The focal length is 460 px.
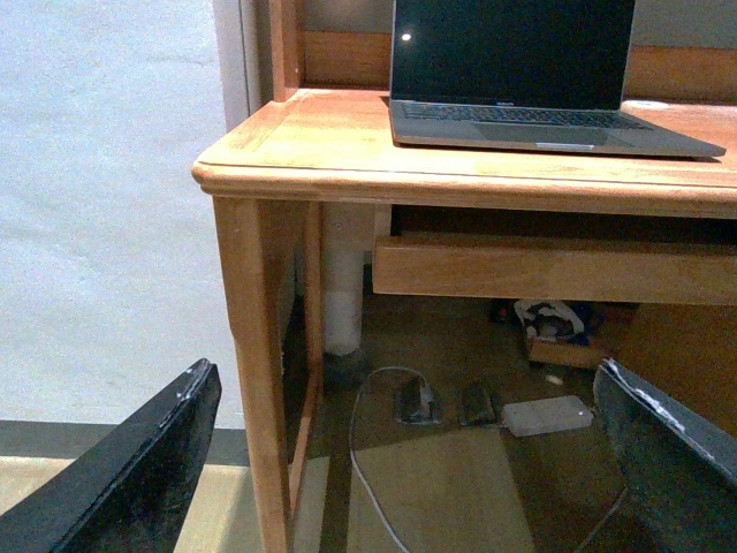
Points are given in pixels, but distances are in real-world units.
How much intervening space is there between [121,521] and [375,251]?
0.32 meters

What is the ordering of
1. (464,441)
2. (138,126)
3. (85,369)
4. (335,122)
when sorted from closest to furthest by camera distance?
1. (335,122)
2. (138,126)
3. (85,369)
4. (464,441)

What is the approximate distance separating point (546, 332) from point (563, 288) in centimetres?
92.5

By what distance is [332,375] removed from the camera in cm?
111.5

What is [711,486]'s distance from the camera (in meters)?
0.07

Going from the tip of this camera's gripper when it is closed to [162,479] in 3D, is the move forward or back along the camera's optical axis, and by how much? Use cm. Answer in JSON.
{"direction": "back", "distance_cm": 2.3}

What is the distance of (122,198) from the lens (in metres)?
0.66

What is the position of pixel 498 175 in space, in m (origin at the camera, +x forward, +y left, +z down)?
(0.359, -0.102, -0.084)

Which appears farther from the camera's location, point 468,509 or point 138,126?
point 468,509

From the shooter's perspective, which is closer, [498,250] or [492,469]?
[498,250]

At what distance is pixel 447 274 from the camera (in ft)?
1.27

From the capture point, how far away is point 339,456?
98.5cm

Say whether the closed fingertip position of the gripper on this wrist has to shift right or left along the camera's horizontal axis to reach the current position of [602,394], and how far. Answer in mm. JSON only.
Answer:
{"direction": "right", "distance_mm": 42}

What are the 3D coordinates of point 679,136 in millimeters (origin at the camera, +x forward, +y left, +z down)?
(466, -320, -150)

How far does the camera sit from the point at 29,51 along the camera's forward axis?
56.9 cm

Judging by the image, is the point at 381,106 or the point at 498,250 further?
the point at 381,106

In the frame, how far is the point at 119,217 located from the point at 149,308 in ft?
0.53

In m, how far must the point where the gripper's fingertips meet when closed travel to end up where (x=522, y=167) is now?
0.33

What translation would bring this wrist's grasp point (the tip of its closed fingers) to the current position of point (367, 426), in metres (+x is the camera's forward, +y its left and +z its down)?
(0.951, 0.009, 0.308)

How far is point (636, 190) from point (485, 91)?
0.30 metres

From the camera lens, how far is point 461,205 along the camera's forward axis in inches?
14.31

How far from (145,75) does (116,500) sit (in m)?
0.65

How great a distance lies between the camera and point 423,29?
57.6 centimetres

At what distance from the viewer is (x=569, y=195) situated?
0.35m

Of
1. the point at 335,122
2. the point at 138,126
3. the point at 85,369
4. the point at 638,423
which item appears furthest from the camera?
the point at 85,369

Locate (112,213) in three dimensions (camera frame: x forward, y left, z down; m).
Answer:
(0.675, 0.378, -0.103)

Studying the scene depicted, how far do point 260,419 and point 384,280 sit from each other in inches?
9.06
